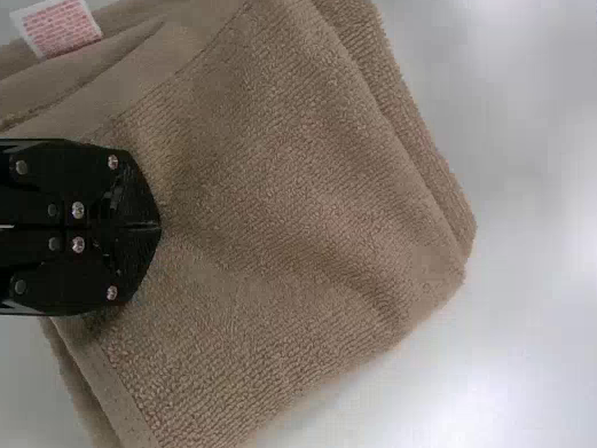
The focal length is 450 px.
how far is the point at (387, 186) from the point at (201, 217) in real life
Reply in plain English. Straight-line distance, the point at (201, 217) to the point at (387, 186): 12.2 cm.
how far is the point at (289, 146) from the point at (439, 12) in real life
Reply in plain English. Straight-line distance, the point at (439, 12) to the point at (289, 146): 16.1 cm.
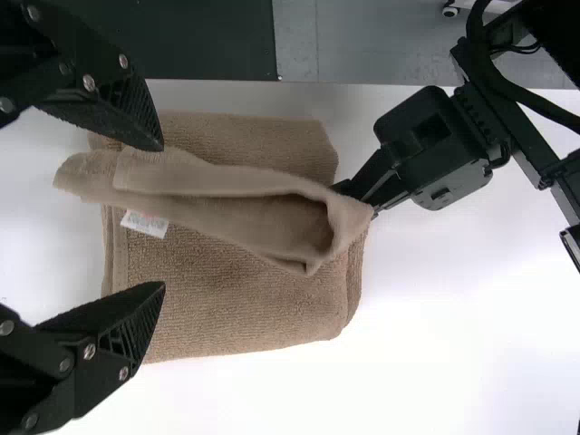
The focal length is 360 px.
how far is the point at (264, 66) from the point at (396, 53) in real life
Reply in plain English. Straight-line distance, the point at (396, 53) to the point at (264, 66): 70.7 cm.
how far is the point at (464, 139) from the point at (141, 251) in real life
Reply in plain English. Straight-line distance, the point at (141, 251) to the point at (464, 139): 23.8 cm.
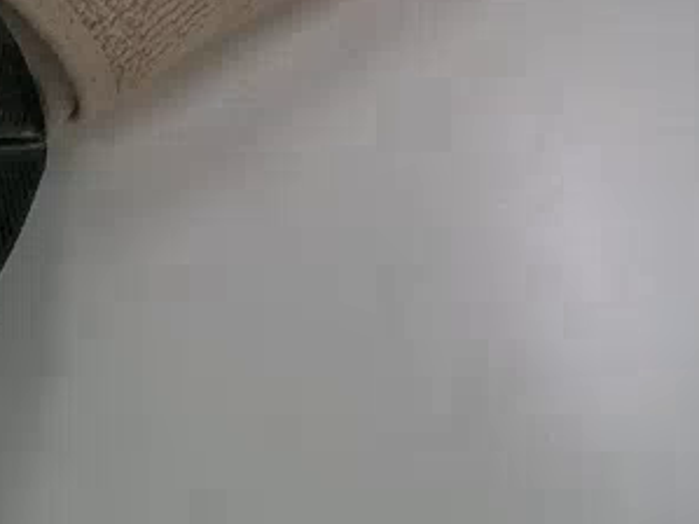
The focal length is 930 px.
how far is the point at (139, 232) from the point at (328, 380) in real life
Reply in plain English. Straight-line distance, the point at (328, 380) to the point at (139, 232): 5.2 cm.
how far is the point at (377, 377) from the point at (281, 349) in real life
Reply in plain English. Straight-line distance, the point at (281, 349) to the point at (377, 377): 2.2 cm.
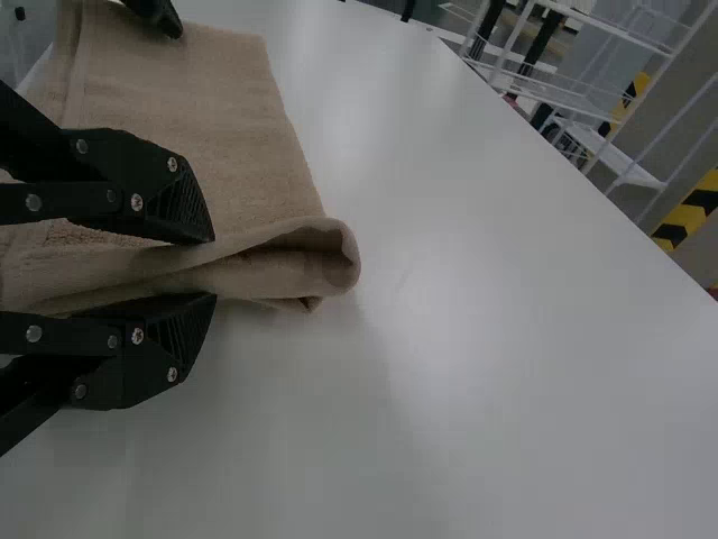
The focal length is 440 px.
how far is the point at (572, 364) from the point at (528, 438) in real life
Reply in plain English. Straight-line distance, the point at (528, 438) to the point at (572, 364): 8.1 cm.
how far is the point at (552, 130) from the point at (348, 279) in real life
Reply in plain English. Straight-line distance, the point at (348, 279) to the point at (552, 130): 233.4 cm.
